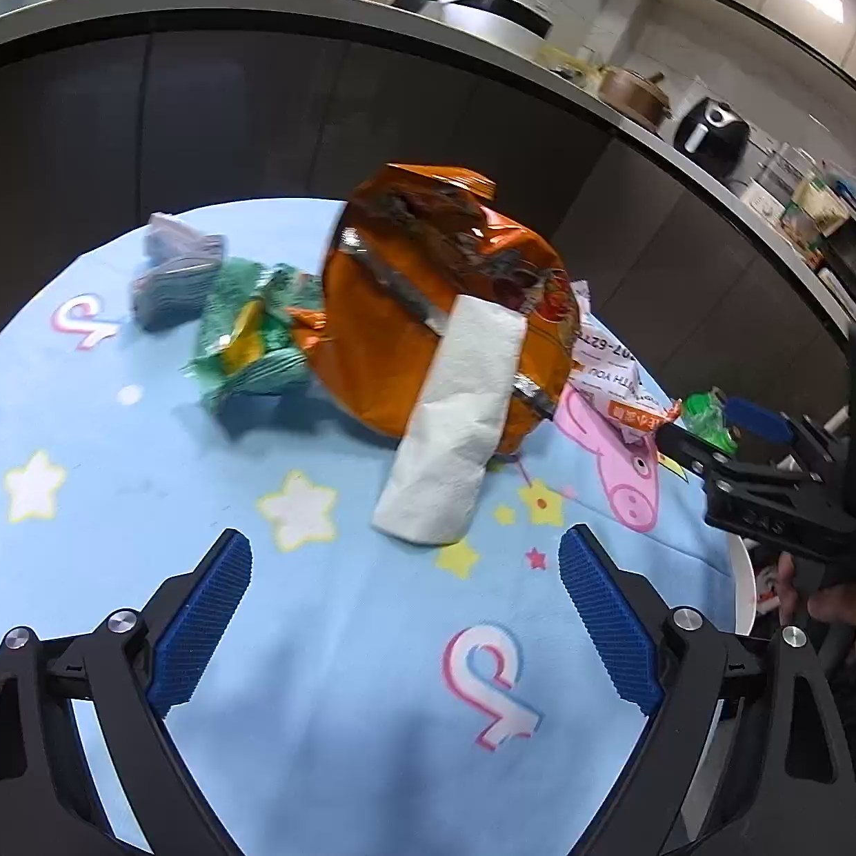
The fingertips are 6 cm off the tabletop.
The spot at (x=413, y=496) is 2 cm above the tabletop.
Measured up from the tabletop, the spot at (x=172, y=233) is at 3 cm.
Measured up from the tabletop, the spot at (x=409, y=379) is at 4 cm.
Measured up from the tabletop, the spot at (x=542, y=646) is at 0 cm.
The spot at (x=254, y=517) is 0 cm above the tabletop.
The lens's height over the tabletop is 18 cm.
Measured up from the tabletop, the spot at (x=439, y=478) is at 3 cm.
